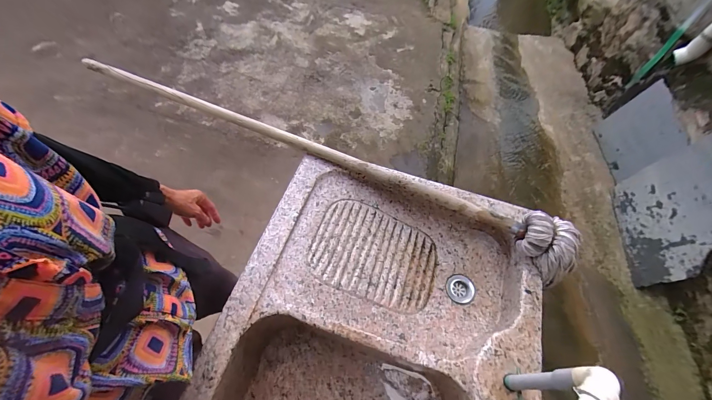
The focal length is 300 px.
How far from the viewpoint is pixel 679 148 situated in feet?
4.515

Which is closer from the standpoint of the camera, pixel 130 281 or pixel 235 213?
pixel 130 281

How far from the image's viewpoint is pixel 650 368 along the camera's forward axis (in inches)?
47.88

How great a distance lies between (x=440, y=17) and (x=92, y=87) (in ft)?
7.595

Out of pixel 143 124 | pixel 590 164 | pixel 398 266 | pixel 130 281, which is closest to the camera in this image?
pixel 130 281

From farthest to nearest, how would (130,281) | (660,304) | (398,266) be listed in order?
(660,304)
(398,266)
(130,281)

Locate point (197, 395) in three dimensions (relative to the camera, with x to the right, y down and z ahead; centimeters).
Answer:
(-24.3, 30.1, 46.0)

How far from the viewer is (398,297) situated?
0.614 m

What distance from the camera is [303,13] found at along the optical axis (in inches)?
72.28

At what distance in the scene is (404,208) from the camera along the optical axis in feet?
2.305

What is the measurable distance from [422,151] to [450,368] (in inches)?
49.04

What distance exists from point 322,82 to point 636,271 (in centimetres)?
185.8

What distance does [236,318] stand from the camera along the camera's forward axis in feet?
1.691

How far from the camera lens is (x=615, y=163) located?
1.633m

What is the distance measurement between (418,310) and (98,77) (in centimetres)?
199.9

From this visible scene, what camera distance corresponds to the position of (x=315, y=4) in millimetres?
1822

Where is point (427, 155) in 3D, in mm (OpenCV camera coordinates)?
(387, -242, 1615)

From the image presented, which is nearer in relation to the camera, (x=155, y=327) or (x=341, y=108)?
(x=155, y=327)

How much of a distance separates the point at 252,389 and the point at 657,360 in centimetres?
159.5

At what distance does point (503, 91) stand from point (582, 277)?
4.017 ft

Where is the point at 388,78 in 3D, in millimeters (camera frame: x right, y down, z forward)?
(192, -715, 1766)

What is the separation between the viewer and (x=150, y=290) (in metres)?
0.368

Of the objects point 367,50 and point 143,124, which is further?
point 367,50
